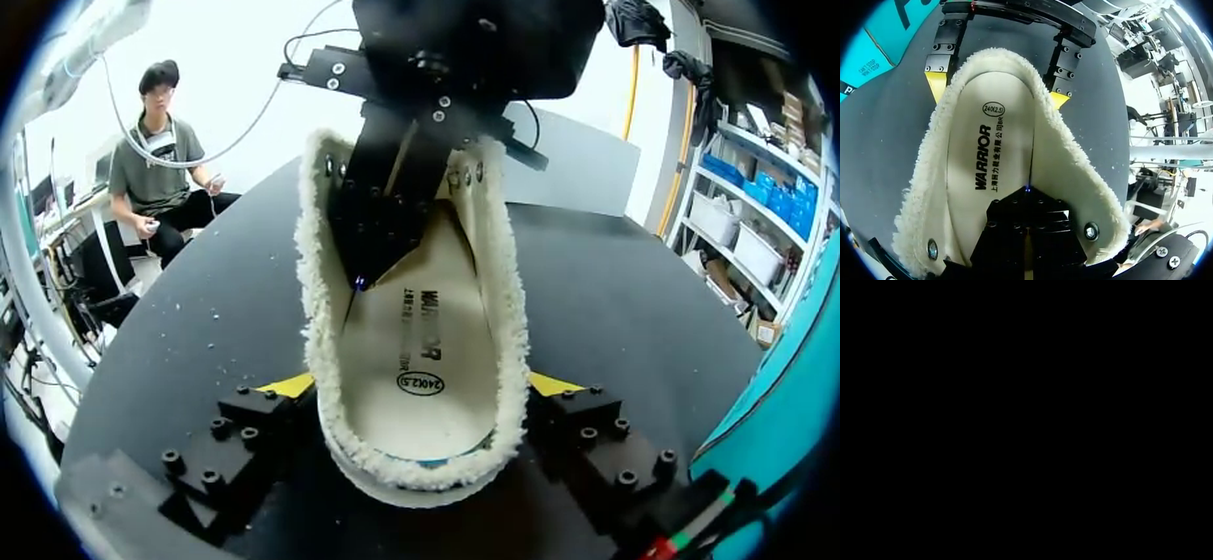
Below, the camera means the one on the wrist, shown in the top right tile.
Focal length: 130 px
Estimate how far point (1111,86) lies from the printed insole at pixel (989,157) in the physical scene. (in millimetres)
Around 233 millimetres

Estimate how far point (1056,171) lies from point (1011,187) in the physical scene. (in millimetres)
Around 40 millimetres

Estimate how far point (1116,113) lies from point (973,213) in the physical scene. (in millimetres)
Around 247 millimetres

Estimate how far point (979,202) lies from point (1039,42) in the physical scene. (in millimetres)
Around 198 millimetres

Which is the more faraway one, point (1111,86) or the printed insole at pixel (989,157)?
Point (1111,86)

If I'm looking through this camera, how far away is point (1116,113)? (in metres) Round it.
Around 0.19 metres

